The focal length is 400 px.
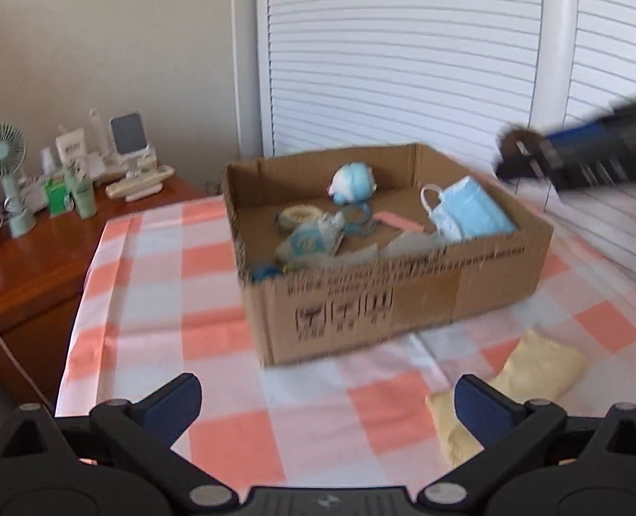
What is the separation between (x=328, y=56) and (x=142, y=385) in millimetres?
766

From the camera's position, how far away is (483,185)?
37.9 centimetres

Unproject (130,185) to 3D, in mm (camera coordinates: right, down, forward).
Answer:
(-347, -138, 677)

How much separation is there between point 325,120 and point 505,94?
44.5 centimetres

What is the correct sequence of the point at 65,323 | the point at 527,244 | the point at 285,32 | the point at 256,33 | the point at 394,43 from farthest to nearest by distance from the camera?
the point at 256,33
the point at 285,32
the point at 394,43
the point at 65,323
the point at 527,244

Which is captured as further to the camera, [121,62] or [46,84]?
[121,62]

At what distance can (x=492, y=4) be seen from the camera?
1.577 feet

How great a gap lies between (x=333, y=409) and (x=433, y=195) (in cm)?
32.8

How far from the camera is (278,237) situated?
0.41 meters

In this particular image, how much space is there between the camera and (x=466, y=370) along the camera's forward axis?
0.892 feet

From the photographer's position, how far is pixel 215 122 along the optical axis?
101.8 cm

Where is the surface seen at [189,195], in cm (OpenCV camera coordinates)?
(-23.1, -11.3, 68.6)

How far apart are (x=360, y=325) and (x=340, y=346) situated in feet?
0.07

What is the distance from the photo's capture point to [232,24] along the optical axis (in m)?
0.91

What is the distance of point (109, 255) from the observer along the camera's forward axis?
41.7 centimetres

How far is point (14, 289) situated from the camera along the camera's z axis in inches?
18.11

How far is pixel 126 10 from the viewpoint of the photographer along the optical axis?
715 millimetres

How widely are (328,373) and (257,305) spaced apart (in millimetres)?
79

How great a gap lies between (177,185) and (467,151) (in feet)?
1.75

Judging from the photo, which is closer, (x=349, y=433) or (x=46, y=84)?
(x=349, y=433)

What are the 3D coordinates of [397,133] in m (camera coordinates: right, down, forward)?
(0.152, -0.243, 0.741)

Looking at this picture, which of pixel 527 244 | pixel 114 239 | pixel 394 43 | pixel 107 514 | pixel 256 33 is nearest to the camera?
pixel 107 514

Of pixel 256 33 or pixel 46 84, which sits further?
pixel 256 33
